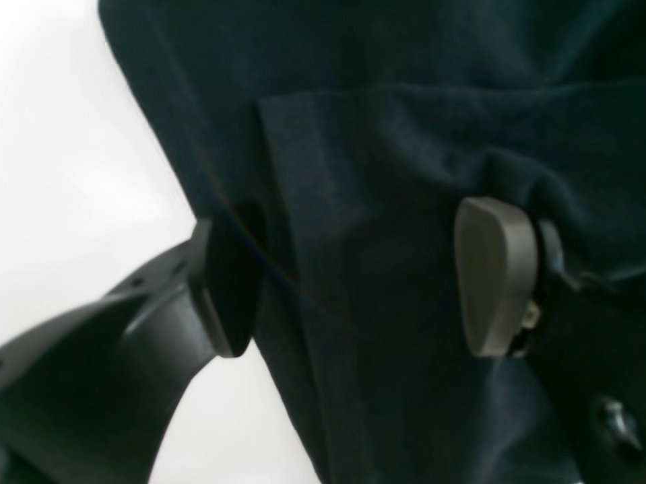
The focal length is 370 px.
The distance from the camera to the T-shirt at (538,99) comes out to 10 cm.
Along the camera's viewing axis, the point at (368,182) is 11 cm out.
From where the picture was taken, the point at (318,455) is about 14 cm away.
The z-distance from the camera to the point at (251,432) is 15 cm.
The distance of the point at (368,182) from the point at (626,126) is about 8 cm.
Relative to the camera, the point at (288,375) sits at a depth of 13 cm.
